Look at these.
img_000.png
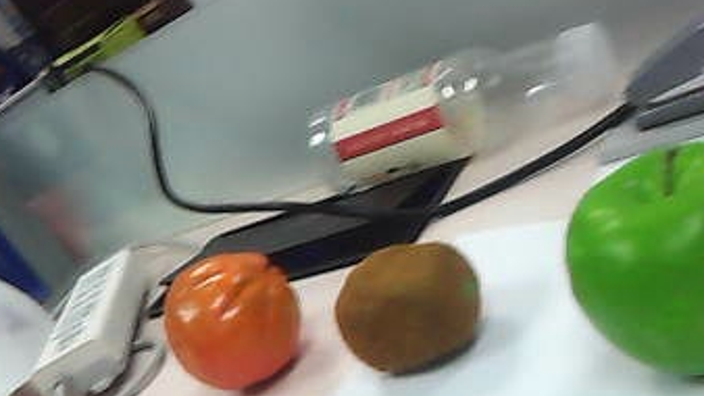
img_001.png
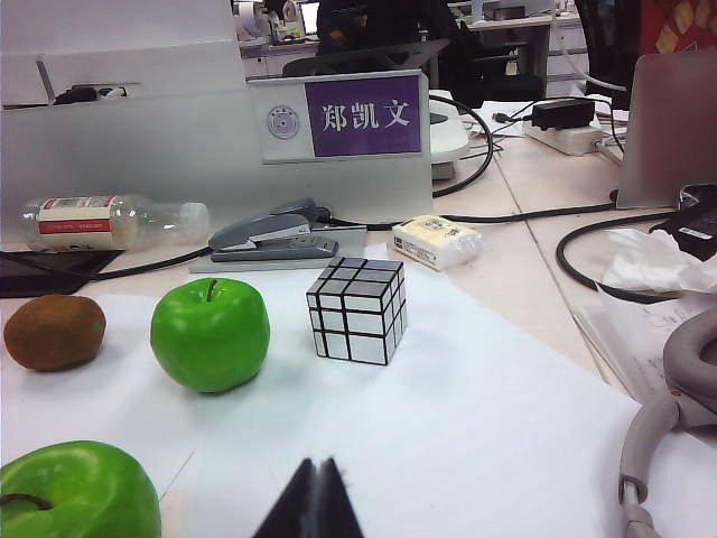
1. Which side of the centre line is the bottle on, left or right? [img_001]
Left
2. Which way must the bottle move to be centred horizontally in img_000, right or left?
Left
